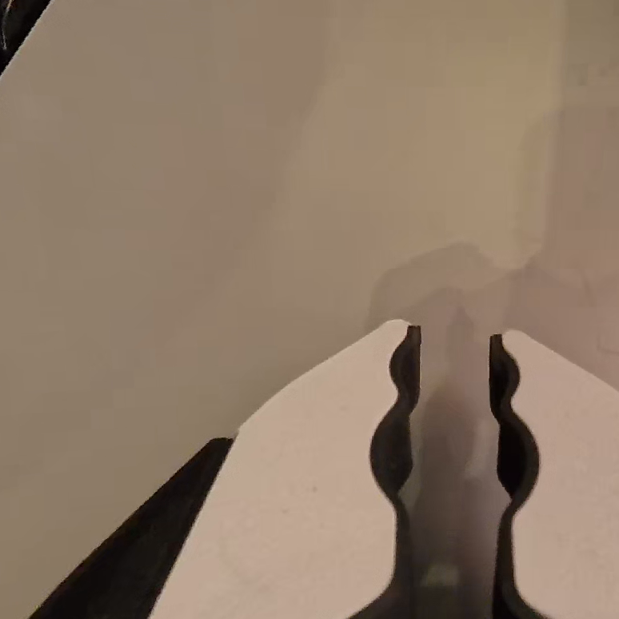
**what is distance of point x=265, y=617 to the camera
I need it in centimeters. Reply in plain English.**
Roughly 7.0 cm from the viewpoint.

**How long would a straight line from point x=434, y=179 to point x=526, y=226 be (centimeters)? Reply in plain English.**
approx 2.9 cm

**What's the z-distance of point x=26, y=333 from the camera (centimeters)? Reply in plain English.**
18.1 cm, roughly.

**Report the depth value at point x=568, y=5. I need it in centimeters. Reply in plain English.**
The camera is 20.1 cm from point x=568, y=5.

